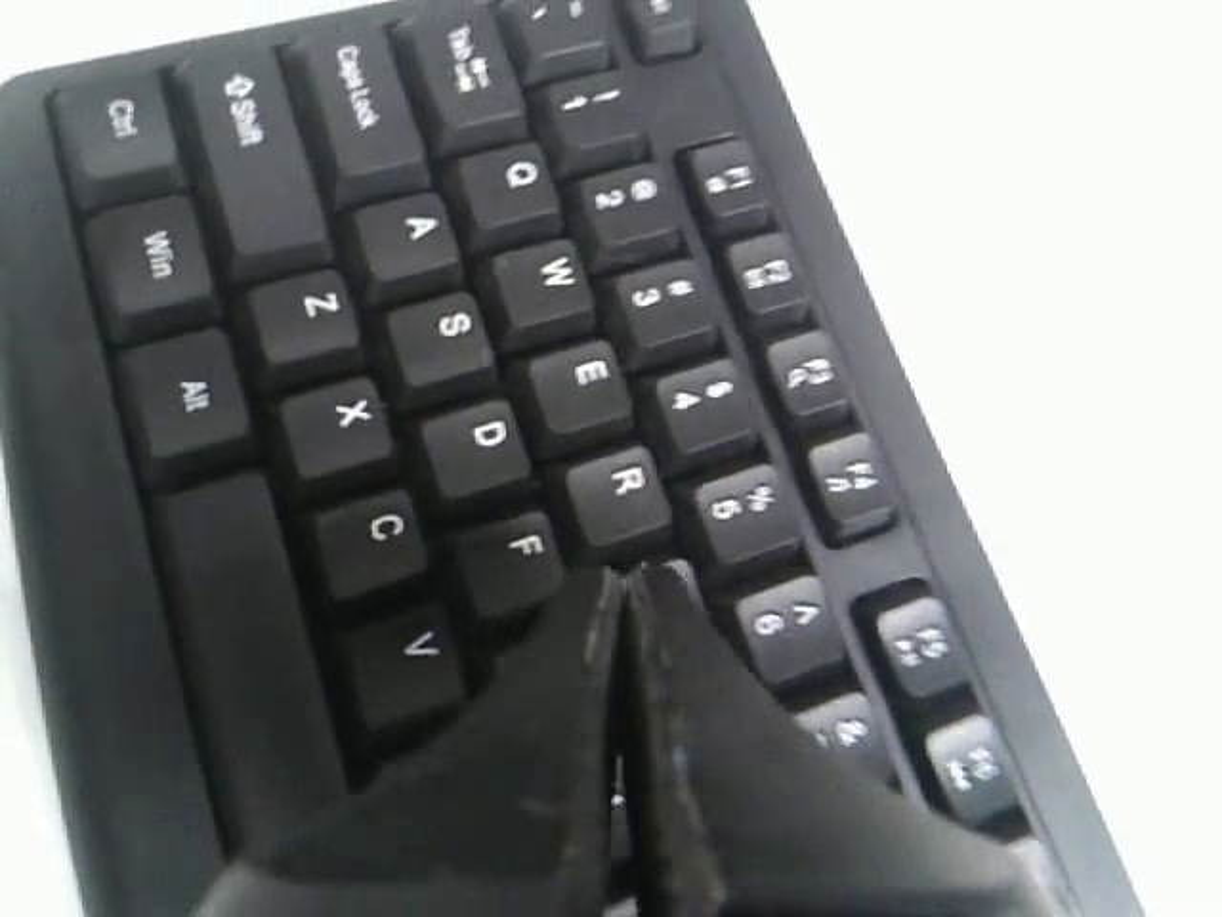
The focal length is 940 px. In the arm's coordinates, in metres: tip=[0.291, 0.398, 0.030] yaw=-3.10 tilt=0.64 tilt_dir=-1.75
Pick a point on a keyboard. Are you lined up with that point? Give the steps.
Keyboard: at (413, 310)
Spot straight below the gripper: (595, 682)
Error right in the picture: about -0.030 m
Error up in the picture: about 0.057 m
Picture right, in the arm's axes = (cos(yaw), sin(yaw)) = (cos(-3.10), sin(-3.10)) = (-0.999, -0.042)
Picture up, in the arm's axes = (-sin(yaw), cos(yaw)) = (0.042, -0.999)
Move = error right * picture right + error up * picture up = -0.030 * (-0.999, -0.042) + 0.057 * (0.042, -0.999) = (0.032, -0.056) m
Goal = tip + move = (0.291, 0.398) + (0.032, -0.056) = (0.323, 0.342) m
Length of the move = sqrt(0.032^2 + (-0.056)^2) = 0.064 m
Lined up (within 0.02 m)? 0.064 >= 0.02, so no
